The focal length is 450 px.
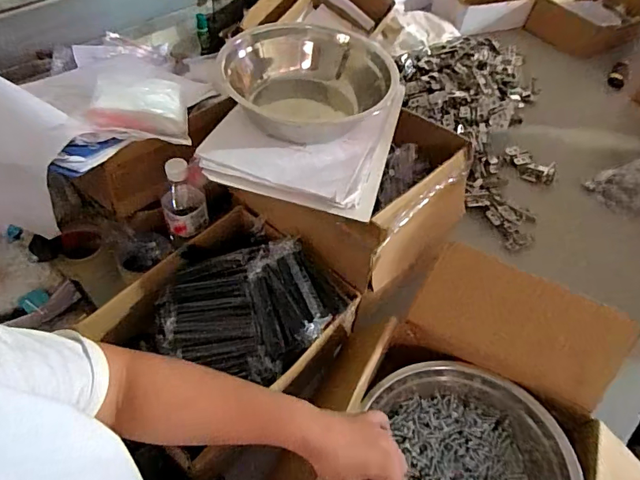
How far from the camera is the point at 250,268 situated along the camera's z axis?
2.097ft

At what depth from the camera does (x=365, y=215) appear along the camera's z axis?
1.867 feet

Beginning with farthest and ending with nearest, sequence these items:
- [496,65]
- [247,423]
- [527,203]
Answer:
[496,65]
[527,203]
[247,423]

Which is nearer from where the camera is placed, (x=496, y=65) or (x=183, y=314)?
(x=183, y=314)

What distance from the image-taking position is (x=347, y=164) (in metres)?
0.607

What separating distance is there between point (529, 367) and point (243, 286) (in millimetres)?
386

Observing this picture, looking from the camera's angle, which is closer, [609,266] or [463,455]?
[463,455]

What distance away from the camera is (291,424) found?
1.417 feet

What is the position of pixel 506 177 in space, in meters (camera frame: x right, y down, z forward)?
(0.393, -0.133, 0.992)

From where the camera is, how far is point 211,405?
0.420 metres

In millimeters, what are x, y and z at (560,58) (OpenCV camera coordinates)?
(677, -516, 1340)

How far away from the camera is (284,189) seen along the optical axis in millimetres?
570

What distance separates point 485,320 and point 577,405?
0.451 ft

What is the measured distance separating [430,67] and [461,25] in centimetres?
28.1

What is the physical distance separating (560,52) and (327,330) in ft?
3.953

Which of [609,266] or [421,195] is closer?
[421,195]

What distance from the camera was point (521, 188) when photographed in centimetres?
97.6

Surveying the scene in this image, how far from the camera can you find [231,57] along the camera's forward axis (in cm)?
65.8

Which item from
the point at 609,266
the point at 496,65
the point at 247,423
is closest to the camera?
the point at 247,423

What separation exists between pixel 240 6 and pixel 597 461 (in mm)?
990

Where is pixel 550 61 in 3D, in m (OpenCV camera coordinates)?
(0.652, -0.510, 1.342)

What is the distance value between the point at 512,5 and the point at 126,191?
125.3 centimetres

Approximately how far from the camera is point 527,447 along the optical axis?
605mm
